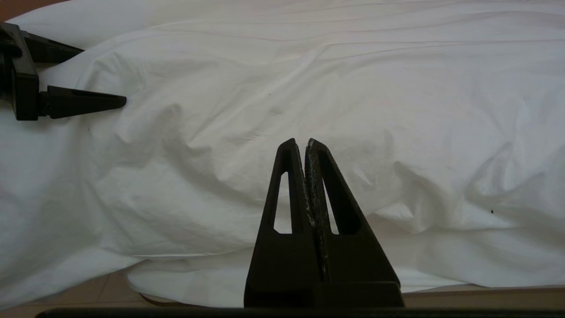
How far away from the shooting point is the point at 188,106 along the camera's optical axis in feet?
1.029

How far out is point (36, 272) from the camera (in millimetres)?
330

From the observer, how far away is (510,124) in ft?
0.946

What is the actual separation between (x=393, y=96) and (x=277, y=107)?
0.119 metres

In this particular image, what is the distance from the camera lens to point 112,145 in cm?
32.0

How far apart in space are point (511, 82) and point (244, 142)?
297mm

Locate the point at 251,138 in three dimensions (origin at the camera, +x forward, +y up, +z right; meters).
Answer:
(0.303, 0.023, -0.034)

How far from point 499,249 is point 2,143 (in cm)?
58.2

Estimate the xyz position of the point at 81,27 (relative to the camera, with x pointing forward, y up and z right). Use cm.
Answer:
(35.7, 16.9, -25.7)

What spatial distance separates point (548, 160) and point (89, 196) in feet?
1.642

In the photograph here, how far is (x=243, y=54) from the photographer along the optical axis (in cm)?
34.1

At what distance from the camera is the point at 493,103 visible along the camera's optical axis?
29.3cm

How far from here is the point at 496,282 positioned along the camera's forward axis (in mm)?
374

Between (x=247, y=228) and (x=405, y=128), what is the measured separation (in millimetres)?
198

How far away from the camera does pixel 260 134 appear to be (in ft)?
0.991

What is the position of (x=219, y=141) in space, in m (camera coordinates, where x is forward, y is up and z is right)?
(0.309, 0.020, -0.071)

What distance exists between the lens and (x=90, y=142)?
1.041 ft

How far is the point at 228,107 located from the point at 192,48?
95 millimetres
